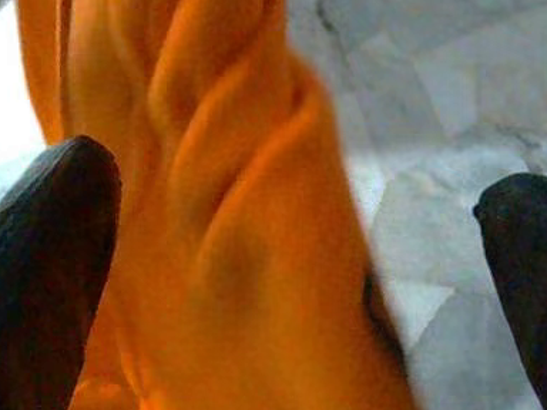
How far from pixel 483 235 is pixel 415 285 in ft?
2.660

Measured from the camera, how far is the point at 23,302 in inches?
2.46

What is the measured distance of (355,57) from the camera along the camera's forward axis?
3.339 feet

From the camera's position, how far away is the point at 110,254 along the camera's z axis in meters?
0.094

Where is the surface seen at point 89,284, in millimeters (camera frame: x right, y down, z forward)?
(-27, 11, 83)

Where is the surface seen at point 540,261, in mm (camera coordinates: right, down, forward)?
(37, 8, 82)

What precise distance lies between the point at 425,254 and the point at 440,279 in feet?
0.146

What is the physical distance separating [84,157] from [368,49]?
3.266 ft

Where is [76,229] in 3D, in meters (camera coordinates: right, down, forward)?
(-0.027, 0.003, 0.078)

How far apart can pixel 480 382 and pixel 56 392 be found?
33.96 inches

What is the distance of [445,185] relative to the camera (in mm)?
945

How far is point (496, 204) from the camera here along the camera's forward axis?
0.097m

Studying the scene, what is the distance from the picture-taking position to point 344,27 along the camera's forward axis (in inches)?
40.90

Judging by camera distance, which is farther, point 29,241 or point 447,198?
point 447,198

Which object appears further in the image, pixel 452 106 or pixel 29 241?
pixel 452 106

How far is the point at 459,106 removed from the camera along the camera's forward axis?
100.2 cm

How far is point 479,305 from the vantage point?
0.881 m

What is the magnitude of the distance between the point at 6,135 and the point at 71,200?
3.047ft

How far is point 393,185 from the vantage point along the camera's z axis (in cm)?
93.7

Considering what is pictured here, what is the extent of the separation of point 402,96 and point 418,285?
0.330 meters

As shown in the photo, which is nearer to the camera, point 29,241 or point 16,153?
point 29,241
